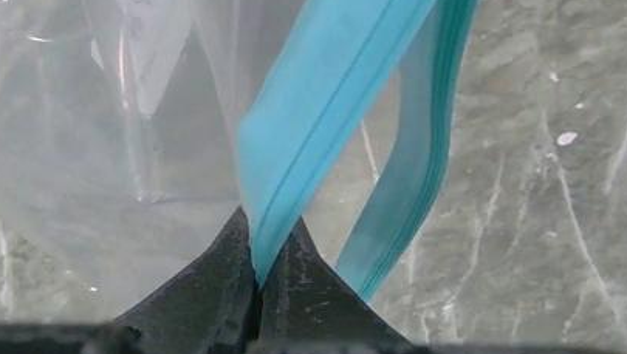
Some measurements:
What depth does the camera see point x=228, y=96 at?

It's about 29 centimeters away.

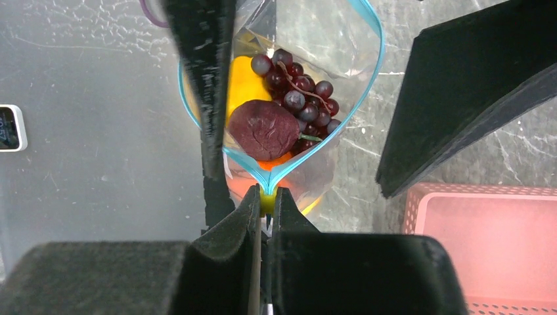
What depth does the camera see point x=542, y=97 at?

It's about 9 centimeters away.

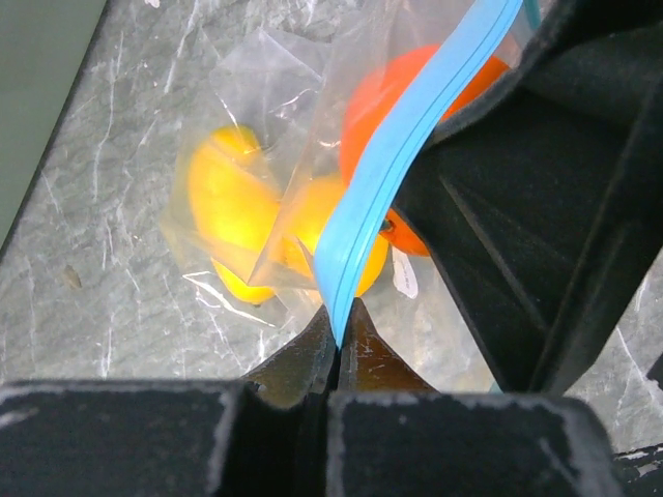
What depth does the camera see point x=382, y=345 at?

It's about 10 centimeters away.

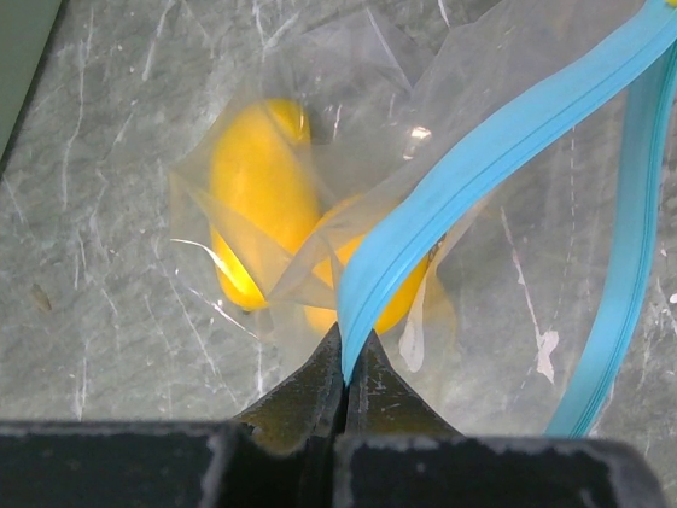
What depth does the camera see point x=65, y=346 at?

It's about 38 centimeters away.

